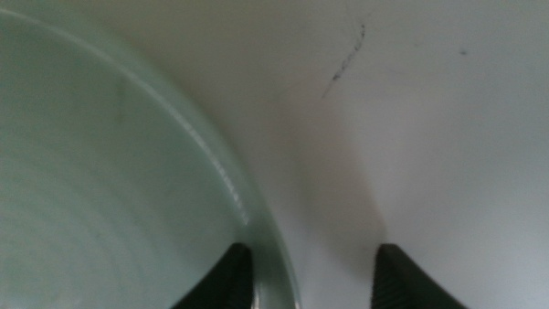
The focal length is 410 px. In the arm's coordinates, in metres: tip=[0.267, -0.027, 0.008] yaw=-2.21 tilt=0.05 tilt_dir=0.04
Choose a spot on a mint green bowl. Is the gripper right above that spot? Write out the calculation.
Mint green bowl: pixel (109, 183)
Going straight down, the gripper lands at: (311, 266)
Gap right in the picture ≈ -0.056 m
Gap up in the picture ≈ 0.027 m
Picture right, in the arm's axes = (cos(yaw), sin(yaw)) = (cos(-2.21), sin(-2.21)) = (-0.597, -0.803)
Picture up, in the arm's axes = (-sin(yaw), cos(yaw)) = (0.803, -0.597)
Move = gap right × picture right + gap up × picture up = -0.056 × (-0.597, -0.803) + 0.027 × (0.803, -0.597) = (0.055, 0.029) m
Goal = tip + move = (0.267, -0.027) + (0.055, 0.029) = (0.322, 0.002) m
Length of the move = √(0.055² + 0.029²) = 0.062 m
Lined up (within 0.02 m)? 0.062 ≥ 0.02, so no
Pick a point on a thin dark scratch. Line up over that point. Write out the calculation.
Thin dark scratch: pixel (336, 77)
Going straight down, the gripper lands at: (311, 266)
Gap right in the picture ≈ 0.006 m
Gap up in the picture ≈ 0.056 m
Picture right, in the arm's axes = (cos(yaw), sin(yaw)) = (cos(-2.21), sin(-2.21)) = (-0.597, -0.803)
Picture up, in the arm's axes = (-sin(yaw), cos(yaw)) = (0.803, -0.597)
Move = gap right × picture right + gap up × picture up = 0.006 × (-0.597, -0.803) + 0.056 × (0.803, -0.597) = (0.041, -0.038) m
Goal = tip + move = (0.267, -0.027) + (0.041, -0.038) = (0.308, -0.065) m
Length of the move = √(0.041² + (-0.038)²) = 0.056 m
Already lined up (within 0.02 m)? 0.056 ≥ 0.02, so no
